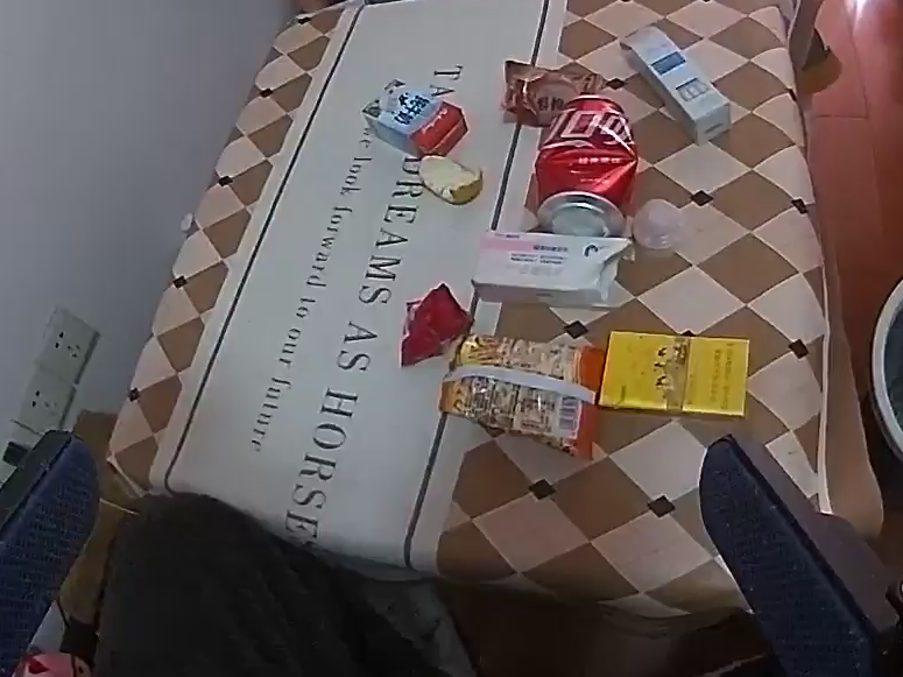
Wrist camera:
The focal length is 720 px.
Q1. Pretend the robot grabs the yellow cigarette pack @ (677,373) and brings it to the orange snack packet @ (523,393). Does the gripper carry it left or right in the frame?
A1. left

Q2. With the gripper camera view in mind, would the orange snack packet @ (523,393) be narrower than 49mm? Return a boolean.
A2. false

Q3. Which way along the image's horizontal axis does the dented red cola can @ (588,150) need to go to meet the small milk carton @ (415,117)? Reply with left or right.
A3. left

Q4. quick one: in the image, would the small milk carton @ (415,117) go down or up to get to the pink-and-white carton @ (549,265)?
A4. down

